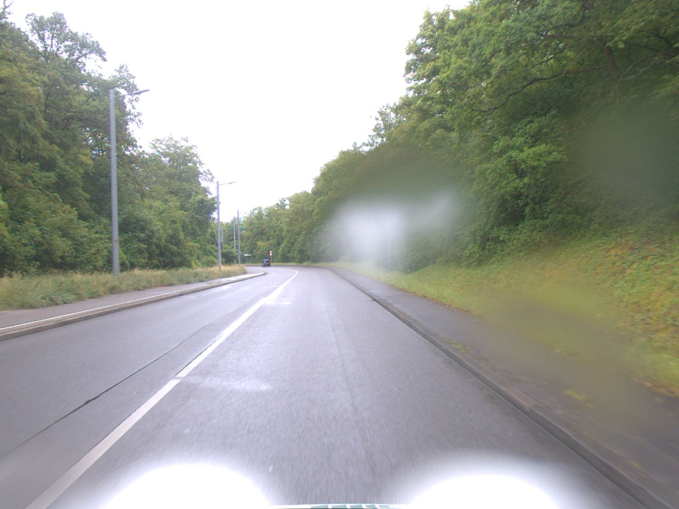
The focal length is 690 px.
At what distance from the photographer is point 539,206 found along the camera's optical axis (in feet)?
83.9

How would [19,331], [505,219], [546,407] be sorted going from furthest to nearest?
1. [505,219]
2. [19,331]
3. [546,407]

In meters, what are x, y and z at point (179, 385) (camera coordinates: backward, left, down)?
(-8.09, 1.89, 1.48)

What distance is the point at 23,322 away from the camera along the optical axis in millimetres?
14782

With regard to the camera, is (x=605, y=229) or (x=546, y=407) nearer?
(x=546, y=407)

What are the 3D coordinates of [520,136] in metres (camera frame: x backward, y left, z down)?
(-22.84, -6.01, -3.74)

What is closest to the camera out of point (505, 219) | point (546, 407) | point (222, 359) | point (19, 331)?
point (546, 407)

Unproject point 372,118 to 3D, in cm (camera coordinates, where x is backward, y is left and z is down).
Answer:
(-6411, -312, -1212)

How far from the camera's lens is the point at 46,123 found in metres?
40.6

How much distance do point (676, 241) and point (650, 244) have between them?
1120mm

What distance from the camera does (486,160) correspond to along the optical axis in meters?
26.9

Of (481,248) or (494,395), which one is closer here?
(494,395)

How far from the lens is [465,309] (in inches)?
629

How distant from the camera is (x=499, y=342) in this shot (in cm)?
1072

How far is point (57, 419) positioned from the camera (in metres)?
6.37

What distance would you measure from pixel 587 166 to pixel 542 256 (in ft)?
11.3

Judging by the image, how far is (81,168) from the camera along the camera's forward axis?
42.7 metres

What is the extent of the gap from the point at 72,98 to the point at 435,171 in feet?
74.7

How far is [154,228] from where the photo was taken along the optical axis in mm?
45196

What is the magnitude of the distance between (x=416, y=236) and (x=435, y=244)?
4.38 metres

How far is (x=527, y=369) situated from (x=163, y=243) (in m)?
42.7

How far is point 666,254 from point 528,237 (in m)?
7.37

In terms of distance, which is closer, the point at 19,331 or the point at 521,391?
the point at 521,391
